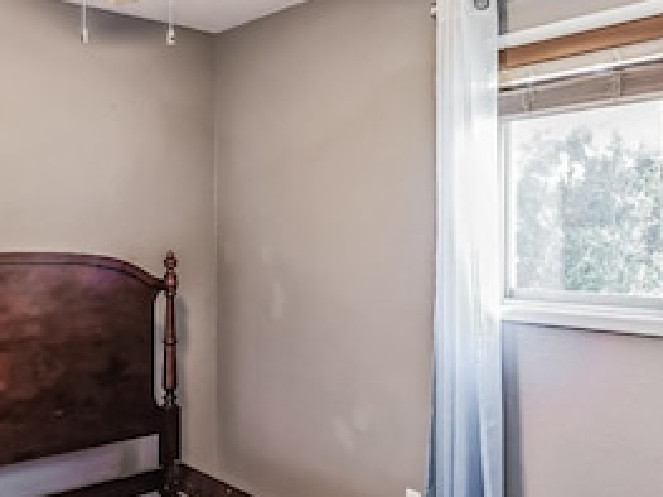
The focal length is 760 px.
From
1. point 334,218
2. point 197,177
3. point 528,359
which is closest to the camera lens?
point 528,359

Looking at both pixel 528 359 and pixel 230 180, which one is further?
pixel 230 180

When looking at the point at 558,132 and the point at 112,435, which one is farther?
the point at 112,435

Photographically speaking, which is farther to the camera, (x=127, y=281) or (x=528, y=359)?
(x=127, y=281)

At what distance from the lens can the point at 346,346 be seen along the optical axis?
3.04m

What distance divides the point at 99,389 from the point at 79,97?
1237mm

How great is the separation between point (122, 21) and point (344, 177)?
1.26 metres

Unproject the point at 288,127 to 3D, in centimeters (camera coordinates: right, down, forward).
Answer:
(-19, -52, 327)

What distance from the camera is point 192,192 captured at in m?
3.60

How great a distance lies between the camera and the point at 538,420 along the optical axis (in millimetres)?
2383

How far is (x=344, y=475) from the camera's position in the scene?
3046 mm

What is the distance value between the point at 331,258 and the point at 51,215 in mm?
1180

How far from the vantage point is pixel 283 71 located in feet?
10.8

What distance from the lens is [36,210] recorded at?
3.08 metres

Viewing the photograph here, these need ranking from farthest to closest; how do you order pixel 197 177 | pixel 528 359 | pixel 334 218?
1. pixel 197 177
2. pixel 334 218
3. pixel 528 359

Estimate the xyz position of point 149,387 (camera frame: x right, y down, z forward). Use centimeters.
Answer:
(-78, 59, 322)

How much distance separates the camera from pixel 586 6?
2255 mm

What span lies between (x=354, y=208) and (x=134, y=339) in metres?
1.08

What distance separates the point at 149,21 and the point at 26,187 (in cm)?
97

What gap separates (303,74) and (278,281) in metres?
0.89

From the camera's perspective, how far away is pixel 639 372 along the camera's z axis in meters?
2.16

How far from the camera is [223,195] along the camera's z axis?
11.9 ft

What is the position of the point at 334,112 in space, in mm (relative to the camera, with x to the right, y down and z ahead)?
(5, -546, 3061)
